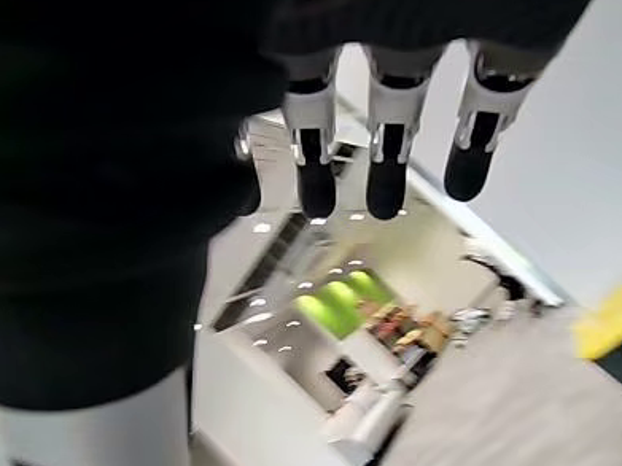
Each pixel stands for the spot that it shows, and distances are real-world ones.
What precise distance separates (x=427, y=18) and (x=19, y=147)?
6.6 cm

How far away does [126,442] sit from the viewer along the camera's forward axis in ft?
0.34

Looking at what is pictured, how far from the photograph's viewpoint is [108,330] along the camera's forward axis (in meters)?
0.10

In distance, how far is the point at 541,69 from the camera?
157 millimetres

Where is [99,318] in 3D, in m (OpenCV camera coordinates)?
(-0.042, 0.017, 0.097)

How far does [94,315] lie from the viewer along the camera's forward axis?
97 millimetres

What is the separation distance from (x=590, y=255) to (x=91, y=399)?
68.05 inches

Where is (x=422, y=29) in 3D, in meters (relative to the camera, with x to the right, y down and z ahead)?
(0.017, -0.031, 0.082)

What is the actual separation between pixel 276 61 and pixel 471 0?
3.0cm

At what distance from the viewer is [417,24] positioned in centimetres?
8.2

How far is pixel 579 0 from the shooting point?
10.2cm

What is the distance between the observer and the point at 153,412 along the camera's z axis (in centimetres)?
10.5

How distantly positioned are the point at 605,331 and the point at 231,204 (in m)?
1.57

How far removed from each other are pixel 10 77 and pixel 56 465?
0.08 m

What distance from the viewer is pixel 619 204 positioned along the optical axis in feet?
5.05

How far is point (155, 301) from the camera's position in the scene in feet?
0.32

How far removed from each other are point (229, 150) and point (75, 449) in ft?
0.24

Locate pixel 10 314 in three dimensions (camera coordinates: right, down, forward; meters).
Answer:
(-0.056, 0.015, 0.090)
